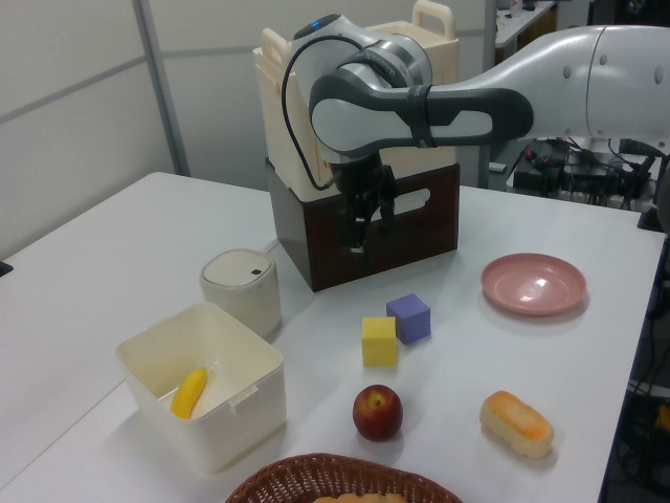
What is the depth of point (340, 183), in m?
0.911
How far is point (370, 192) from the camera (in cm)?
94.2
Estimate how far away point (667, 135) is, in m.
0.617
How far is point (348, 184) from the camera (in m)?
0.904
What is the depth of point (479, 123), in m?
0.652
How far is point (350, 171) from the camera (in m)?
0.888
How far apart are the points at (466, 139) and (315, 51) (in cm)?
24.0
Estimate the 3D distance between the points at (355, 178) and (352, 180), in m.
0.006
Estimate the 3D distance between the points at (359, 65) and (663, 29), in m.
0.309
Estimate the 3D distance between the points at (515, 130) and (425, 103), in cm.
9.6
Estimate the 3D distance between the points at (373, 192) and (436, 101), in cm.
30.0
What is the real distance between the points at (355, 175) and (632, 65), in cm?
39.6
